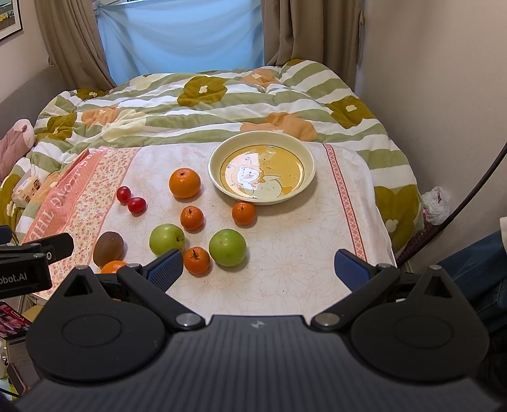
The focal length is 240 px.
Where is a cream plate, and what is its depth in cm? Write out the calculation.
Pixel: (259, 166)
Endpoints: (208, 167), (315, 167)
Size in pixels = 315 - 208 = 107 px
Actual size ≈ 19.4 cm
Depth = focal length · actual size / size in pixels = 240 · 19.4 / 107 = 43.5 cm
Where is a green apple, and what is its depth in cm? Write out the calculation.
Pixel: (227, 245)
Endpoints: (214, 234), (241, 261)
Size in pixels = √((241 - 214)² + (261 - 234)²) = 38 px
Actual size ≈ 5.2 cm
Depth = focal length · actual size / size in pixels = 240 · 5.2 / 38 = 32.8 cm
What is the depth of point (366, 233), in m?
0.36
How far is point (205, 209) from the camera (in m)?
0.40
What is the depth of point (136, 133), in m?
0.90
